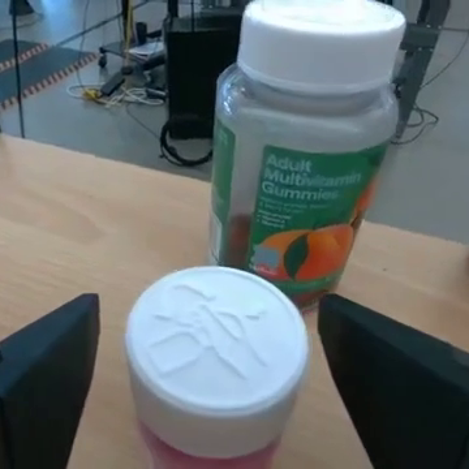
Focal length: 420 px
### Does nudging the green-labelled white-capped bottle at column 314, row 155 on its right side, as the camera sees it, move it farther or closer, relative to the pink-labelled bottle at column 215, row 351?
closer

### Suppose one were moved onto the camera's line of sight to the other, both keeping their distances. Which of the green-labelled white-capped bottle at column 314, row 155 or the pink-labelled bottle at column 215, row 351 would be blocked?
the green-labelled white-capped bottle

### Would a depth camera at this viewpoint give the green-labelled white-capped bottle at column 314, row 155 a lesser depth reading than the pink-labelled bottle at column 215, row 351?
no

### If this photo were printed on clear film and viewed from the front, would the pink-labelled bottle at column 215, row 351 be on the left or right of the green-labelled white-capped bottle at column 314, row 155?
left

